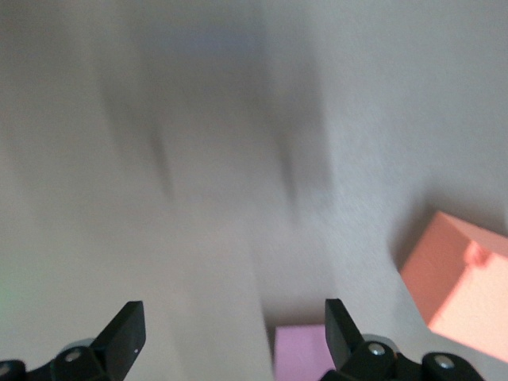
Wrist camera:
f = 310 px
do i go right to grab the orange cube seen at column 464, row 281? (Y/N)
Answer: Y
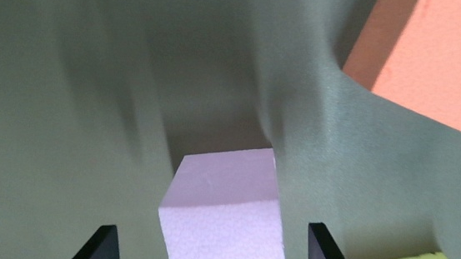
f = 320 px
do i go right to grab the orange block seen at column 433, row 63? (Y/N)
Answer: Y
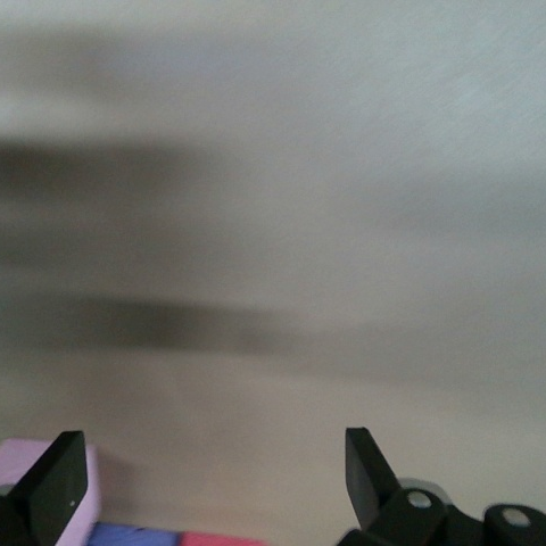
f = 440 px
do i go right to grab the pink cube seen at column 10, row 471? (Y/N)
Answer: N
